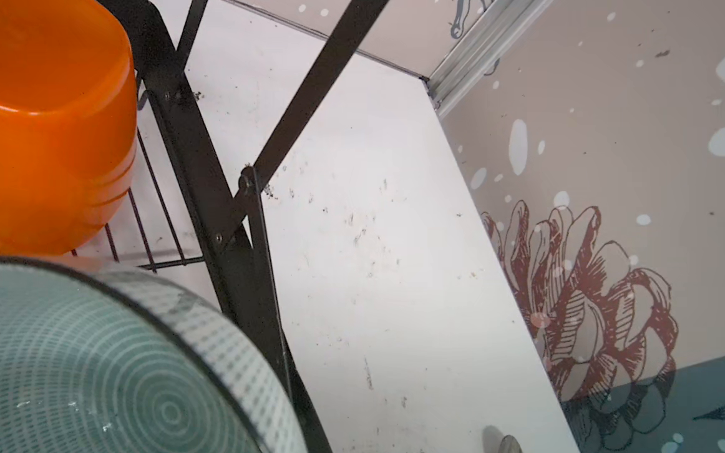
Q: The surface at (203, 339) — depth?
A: The surface at (203, 339) sits 2.8in from the camera.
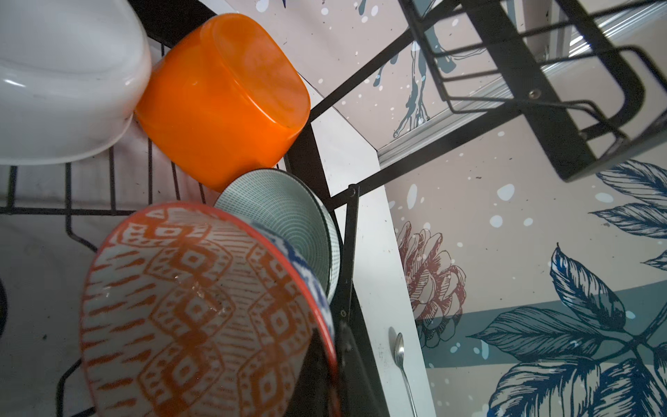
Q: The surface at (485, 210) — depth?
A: The surface at (485, 210) sits 19.9in from the camera.
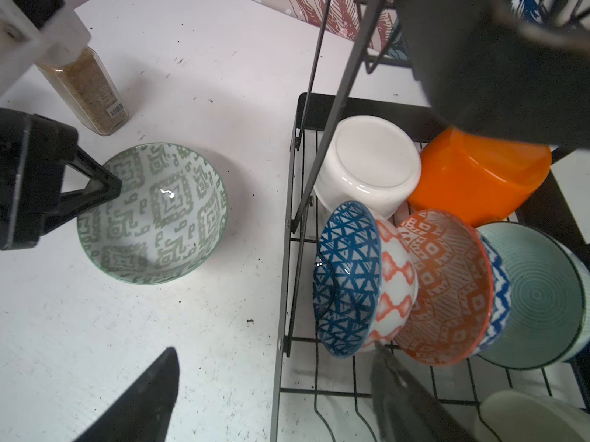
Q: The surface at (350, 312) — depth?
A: The surface at (350, 312) sits 9.4in from the camera.
